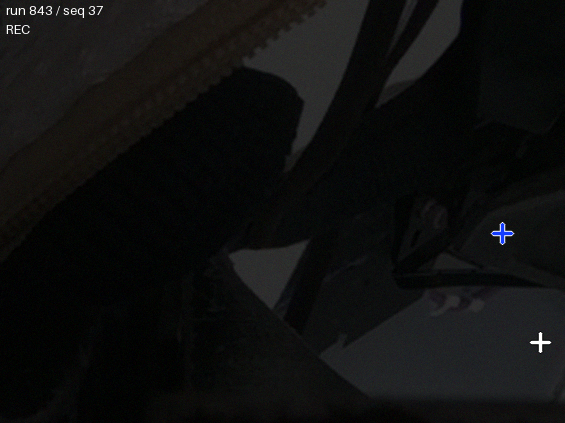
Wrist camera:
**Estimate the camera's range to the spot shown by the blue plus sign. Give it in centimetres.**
19.5 cm.

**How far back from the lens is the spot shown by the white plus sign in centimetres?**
76.1 cm.

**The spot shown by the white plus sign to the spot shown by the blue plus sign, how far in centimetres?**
59.4 cm.

